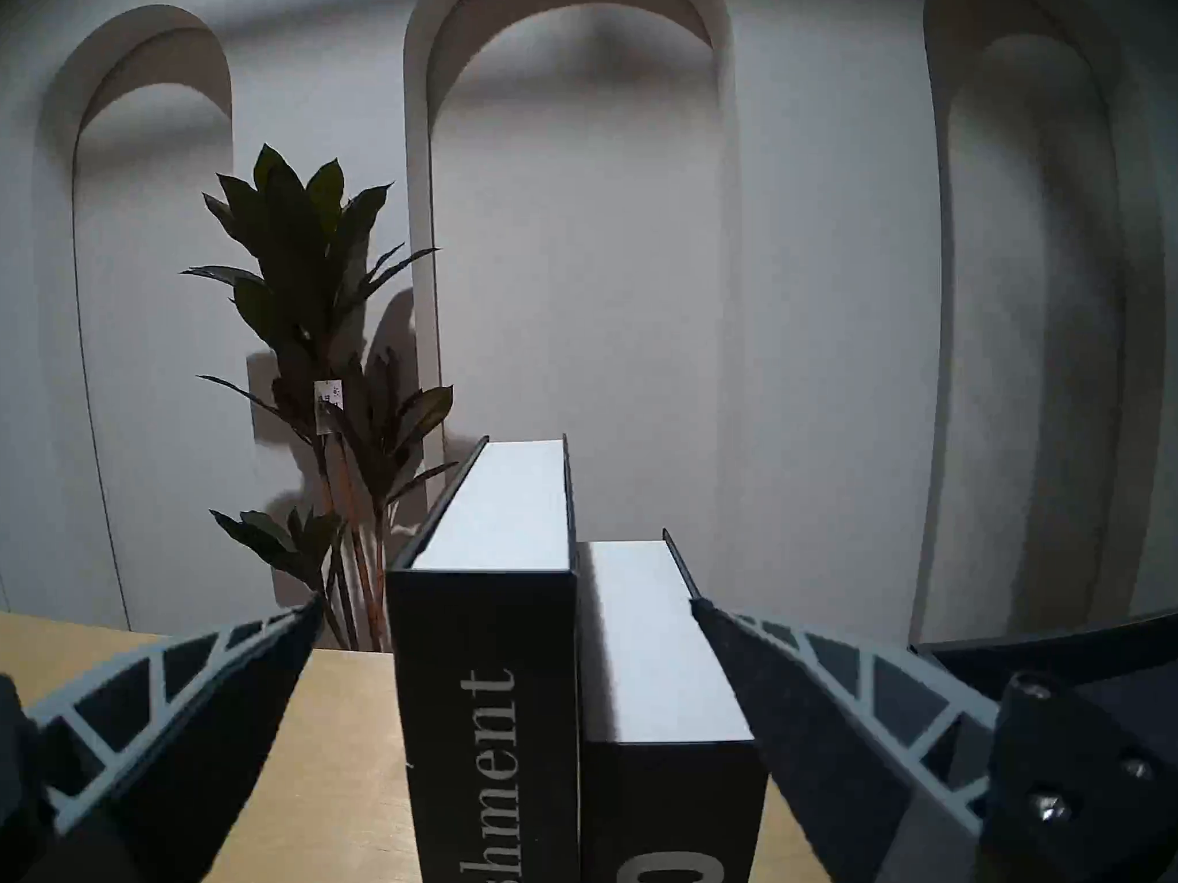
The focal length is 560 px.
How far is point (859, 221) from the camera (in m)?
1.22
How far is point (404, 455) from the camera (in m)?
1.42
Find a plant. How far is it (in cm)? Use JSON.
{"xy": [306, 235], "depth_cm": 111.8}
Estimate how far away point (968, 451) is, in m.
1.45
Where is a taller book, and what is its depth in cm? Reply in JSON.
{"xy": [484, 619], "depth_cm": 11.2}
